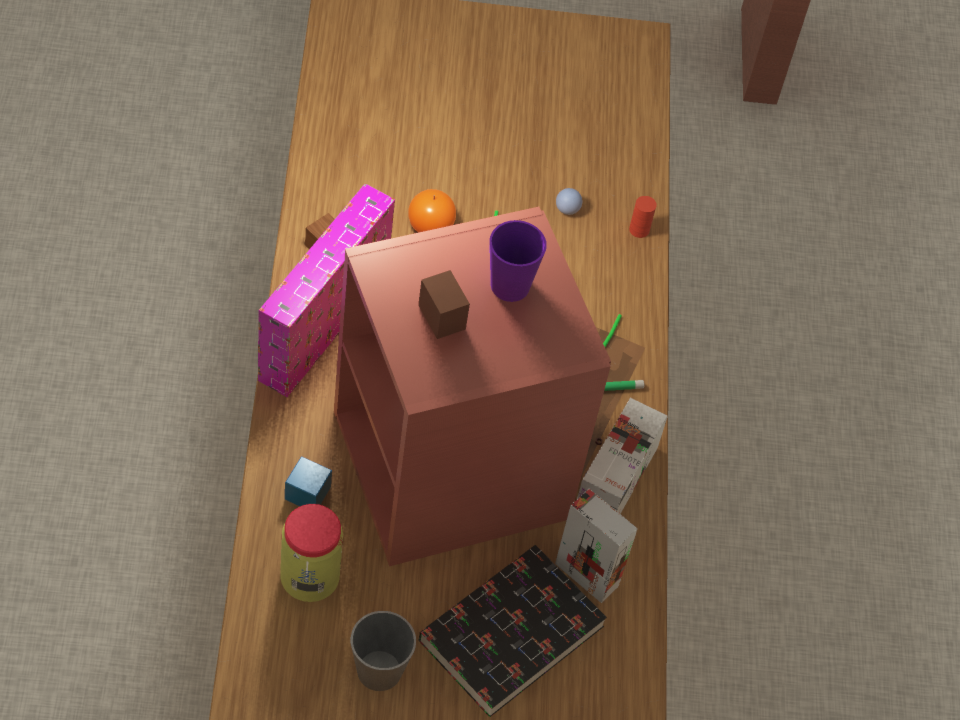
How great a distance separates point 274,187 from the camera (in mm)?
4158

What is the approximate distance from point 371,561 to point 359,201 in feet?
1.772

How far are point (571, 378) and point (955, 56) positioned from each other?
2207mm

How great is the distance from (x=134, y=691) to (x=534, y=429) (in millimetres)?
1121

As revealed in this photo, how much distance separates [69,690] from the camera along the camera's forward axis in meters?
3.509

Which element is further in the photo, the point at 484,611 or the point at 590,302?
the point at 590,302

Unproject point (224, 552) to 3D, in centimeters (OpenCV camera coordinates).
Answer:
(-45.8, 34.5, 368.5)

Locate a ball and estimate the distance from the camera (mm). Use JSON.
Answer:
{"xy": [569, 201], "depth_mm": 3297}

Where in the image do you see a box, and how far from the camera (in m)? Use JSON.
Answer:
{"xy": [625, 454], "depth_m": 2.974}

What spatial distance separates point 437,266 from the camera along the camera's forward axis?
2.742m

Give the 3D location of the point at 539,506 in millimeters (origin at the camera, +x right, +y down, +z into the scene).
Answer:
(85, 210, 2944)

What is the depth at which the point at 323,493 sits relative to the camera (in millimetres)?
2972

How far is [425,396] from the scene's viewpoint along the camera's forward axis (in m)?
2.625

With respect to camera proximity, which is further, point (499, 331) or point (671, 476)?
point (671, 476)

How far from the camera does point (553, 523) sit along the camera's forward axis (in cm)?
300.5

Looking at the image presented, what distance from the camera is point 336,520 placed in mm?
2810

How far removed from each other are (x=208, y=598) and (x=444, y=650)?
89.8 centimetres

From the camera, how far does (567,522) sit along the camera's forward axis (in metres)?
2.865
